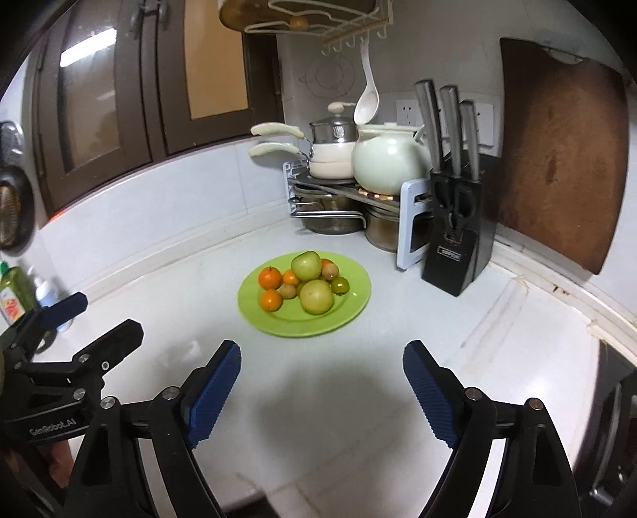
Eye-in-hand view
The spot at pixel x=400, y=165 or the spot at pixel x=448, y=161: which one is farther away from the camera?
the spot at pixel x=400, y=165
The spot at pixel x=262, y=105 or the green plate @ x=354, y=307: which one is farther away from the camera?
the spot at pixel x=262, y=105
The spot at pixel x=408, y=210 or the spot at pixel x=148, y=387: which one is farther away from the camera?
the spot at pixel x=408, y=210
